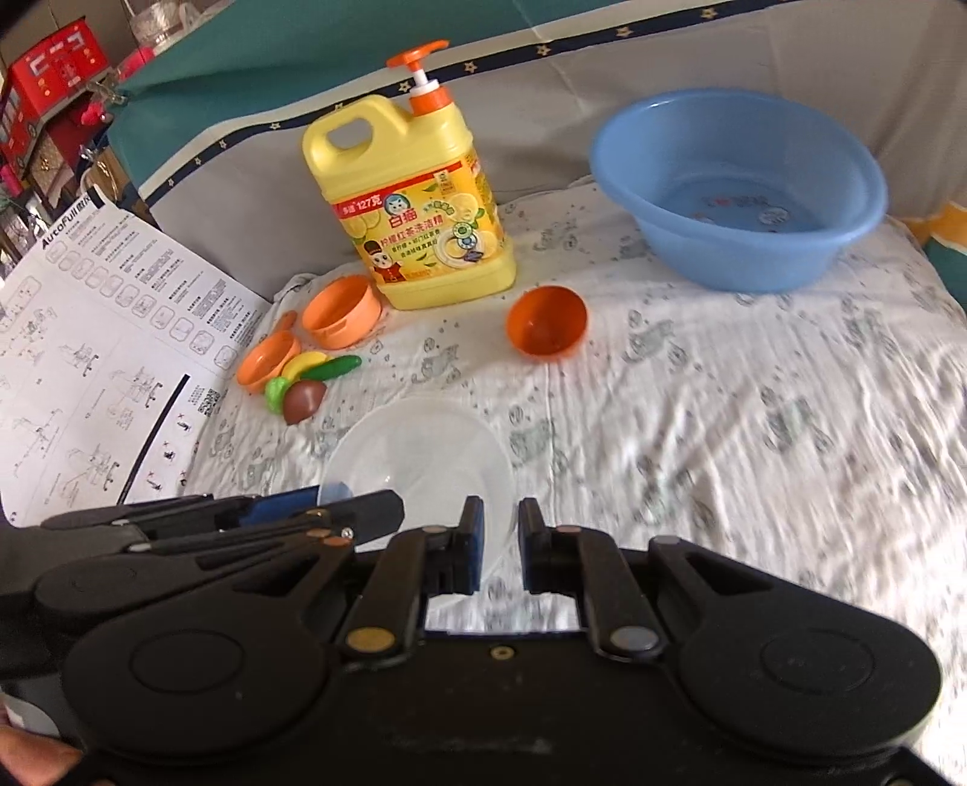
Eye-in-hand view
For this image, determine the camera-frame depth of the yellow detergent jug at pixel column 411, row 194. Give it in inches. roughly 14.2 inches
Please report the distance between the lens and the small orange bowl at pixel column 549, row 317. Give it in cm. roughly 37.2 centimetres
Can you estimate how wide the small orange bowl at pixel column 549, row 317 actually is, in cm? roughly 6.1 centimetres
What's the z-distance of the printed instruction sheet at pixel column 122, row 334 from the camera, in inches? roughly 19.4 inches
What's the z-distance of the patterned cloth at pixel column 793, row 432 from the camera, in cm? roughly 25.8 centimetres
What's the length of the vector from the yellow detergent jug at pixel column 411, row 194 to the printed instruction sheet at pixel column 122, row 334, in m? roughly 0.514 metres
